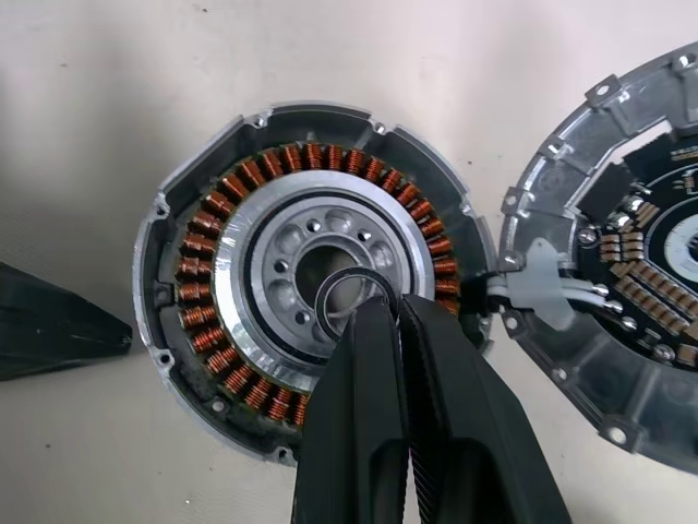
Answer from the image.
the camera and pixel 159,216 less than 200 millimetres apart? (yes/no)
Yes.
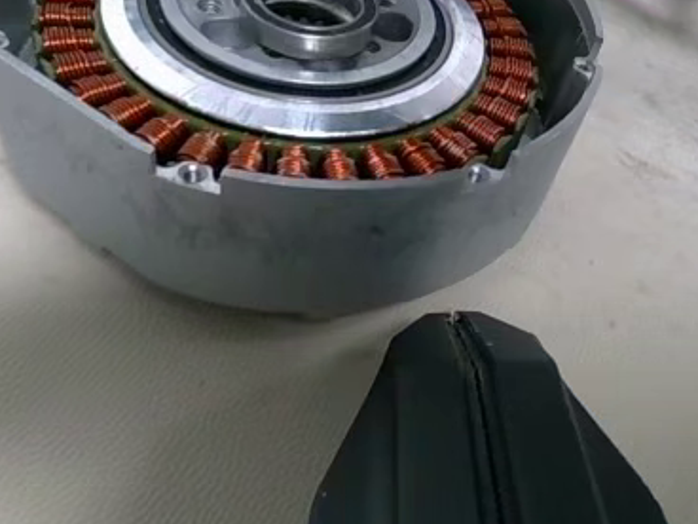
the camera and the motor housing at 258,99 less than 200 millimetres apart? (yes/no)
Yes.
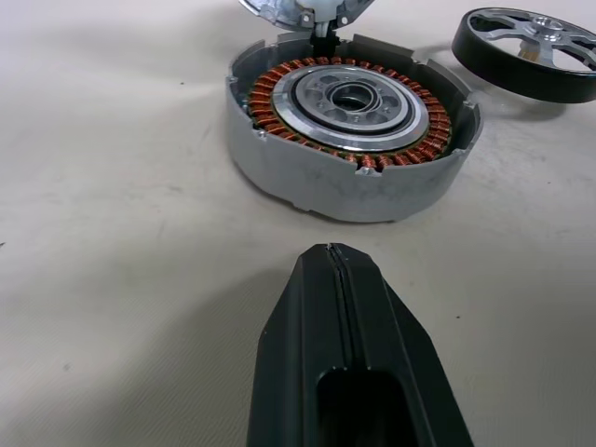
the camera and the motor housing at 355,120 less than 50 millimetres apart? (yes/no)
No.
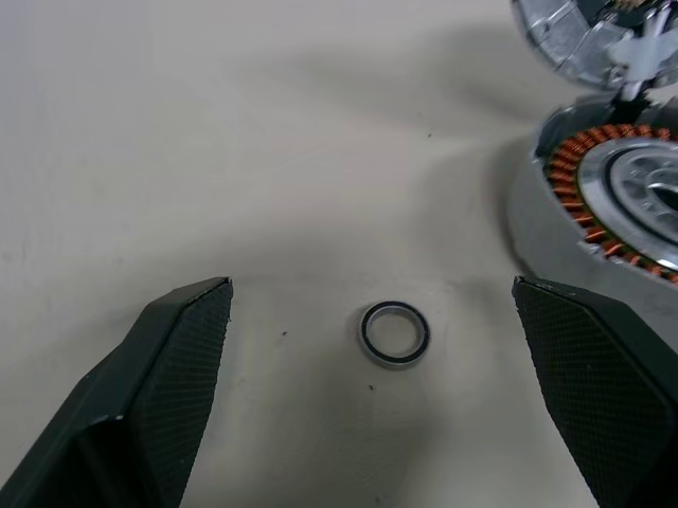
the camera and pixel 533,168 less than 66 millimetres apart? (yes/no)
No.
